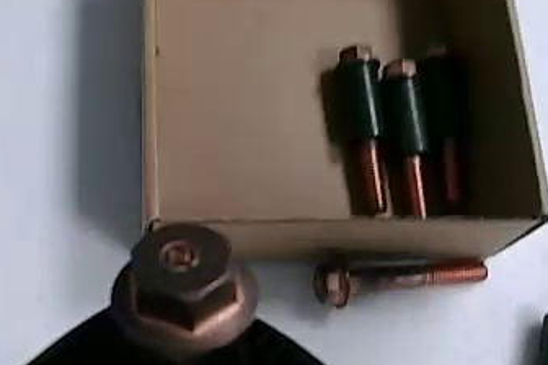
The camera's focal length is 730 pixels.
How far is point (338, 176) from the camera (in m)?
0.34
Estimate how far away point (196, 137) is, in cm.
33.5
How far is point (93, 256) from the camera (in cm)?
31.2
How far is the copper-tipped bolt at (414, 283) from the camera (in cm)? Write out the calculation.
Actual size: about 7.4 cm
Edge pixels: (313, 287), (481, 281)
Size in pixels = sqrt((481 - 313)^2 + (287 - 281)^2) = 168 px
Distance = focal length * actual size / size in pixels = 730 * 7.4 / 168 = 32.2 cm
